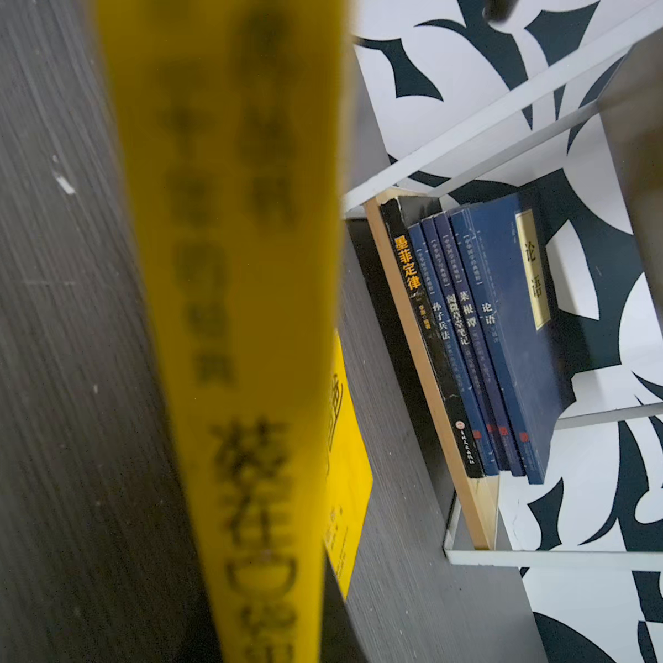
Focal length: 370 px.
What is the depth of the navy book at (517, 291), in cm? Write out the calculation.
Physical size ≈ 18.2 cm
Opposite edges: (493, 200), (553, 428)
Size in the image = √((553 - 493)² + (428 - 200)²) = 236 px
Depth = focal length · physical size / size in the image = 370 · 18.2 / 236 = 28.5 cm
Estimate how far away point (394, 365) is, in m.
0.32
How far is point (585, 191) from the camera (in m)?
0.43
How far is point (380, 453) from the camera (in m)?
0.26
